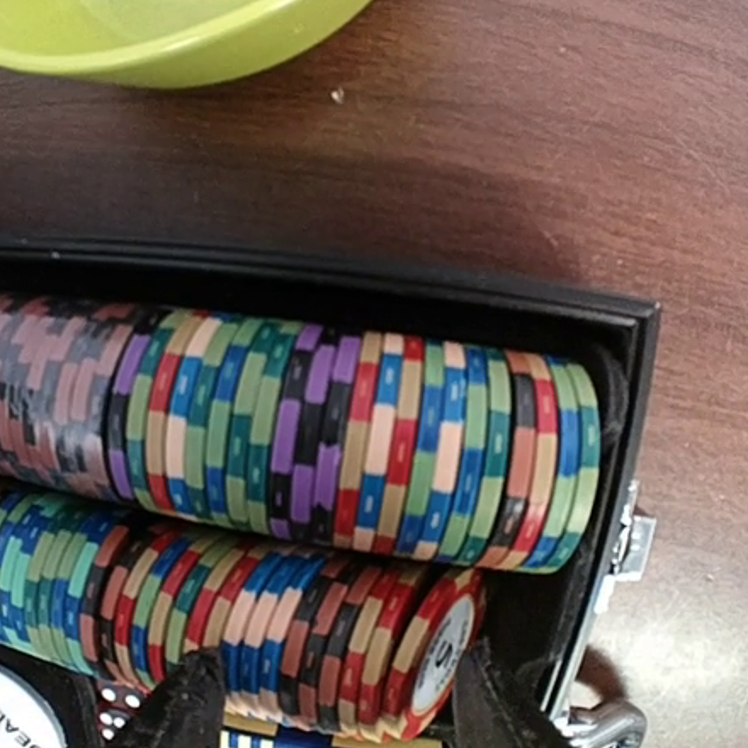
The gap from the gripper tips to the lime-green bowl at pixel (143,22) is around 150 mm.
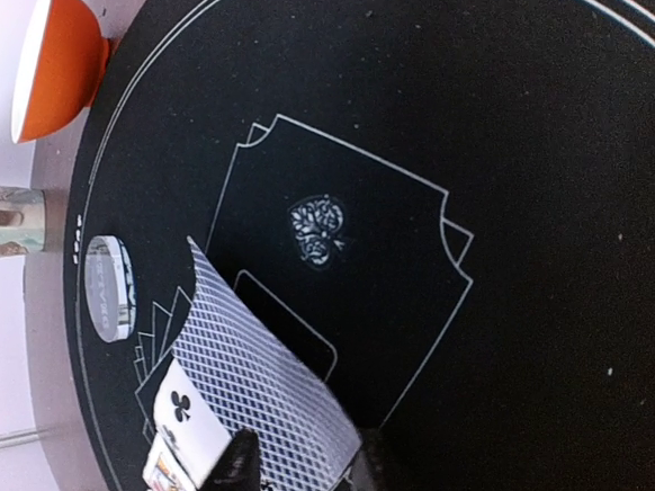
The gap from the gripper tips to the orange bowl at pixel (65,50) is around 236 mm.
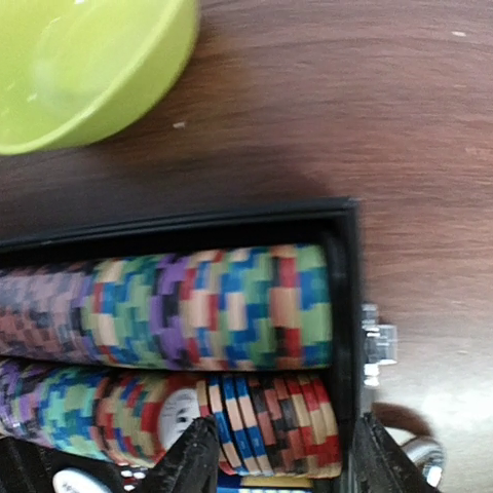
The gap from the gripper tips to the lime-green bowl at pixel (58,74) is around 181 mm.
